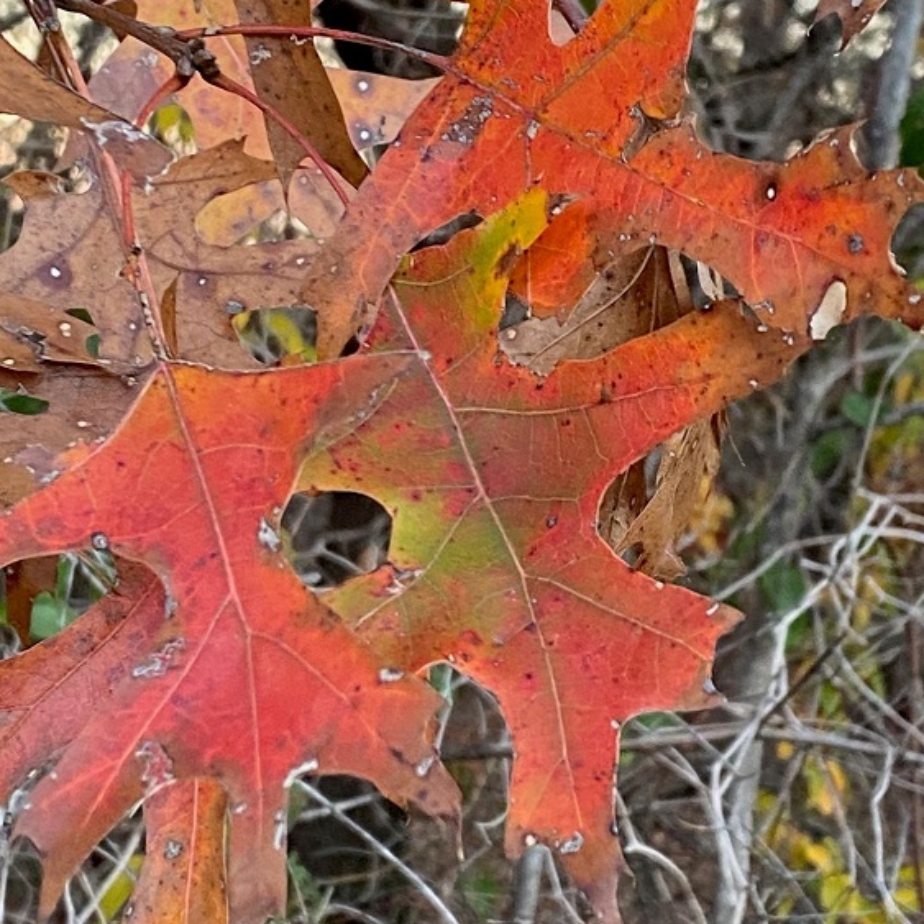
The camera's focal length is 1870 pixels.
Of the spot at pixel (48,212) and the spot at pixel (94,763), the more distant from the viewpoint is the spot at pixel (48,212).
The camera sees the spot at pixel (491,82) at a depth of 0.239 metres.
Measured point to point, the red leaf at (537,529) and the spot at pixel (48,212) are 0.094 metres apart.
